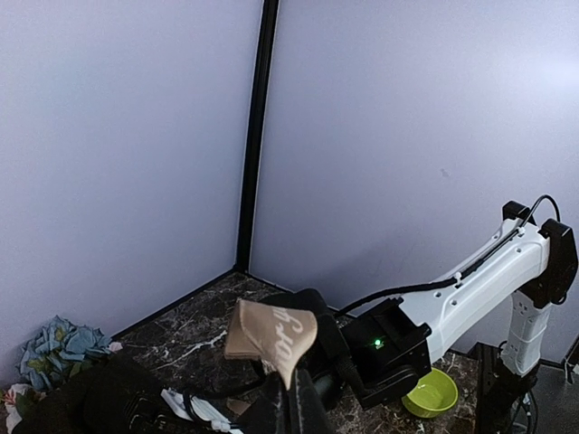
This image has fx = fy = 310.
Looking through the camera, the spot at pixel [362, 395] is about 21.8 cm away.
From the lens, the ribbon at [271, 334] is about 9.2 cm away.
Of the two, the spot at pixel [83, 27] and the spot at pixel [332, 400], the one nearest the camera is the spot at pixel [332, 400].
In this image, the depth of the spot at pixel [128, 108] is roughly 49.1 cm.
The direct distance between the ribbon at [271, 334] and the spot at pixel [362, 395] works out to 17.9 cm.
